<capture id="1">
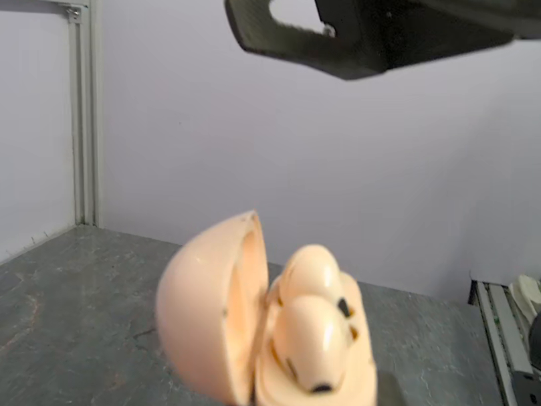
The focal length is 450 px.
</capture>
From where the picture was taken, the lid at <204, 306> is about 3.0 inches away.
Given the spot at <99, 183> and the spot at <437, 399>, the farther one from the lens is the spot at <99, 183>.
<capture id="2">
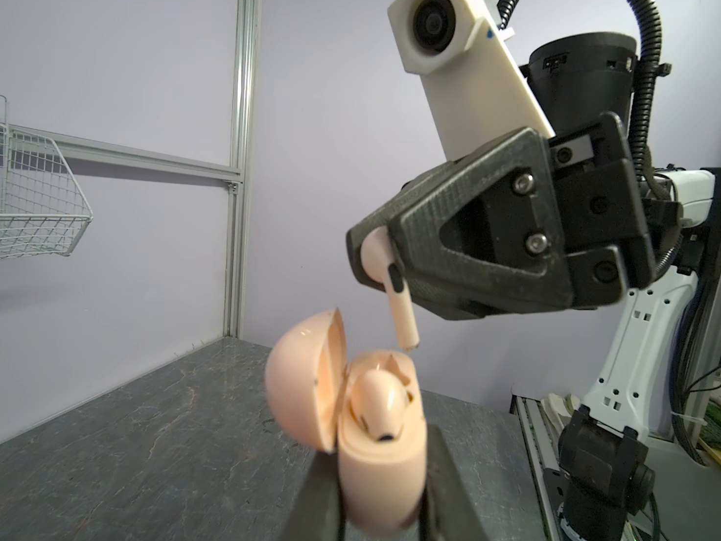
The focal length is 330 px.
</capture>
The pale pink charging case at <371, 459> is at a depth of 2.7 inches.
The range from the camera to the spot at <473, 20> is 4.9 inches.
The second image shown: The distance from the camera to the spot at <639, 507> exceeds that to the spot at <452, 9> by 9.2 inches.
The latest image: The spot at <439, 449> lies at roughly 3.3 inches from the camera.
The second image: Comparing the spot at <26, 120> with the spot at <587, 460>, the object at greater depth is the spot at <26, 120>.
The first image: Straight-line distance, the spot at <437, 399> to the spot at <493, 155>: 14.3 inches.
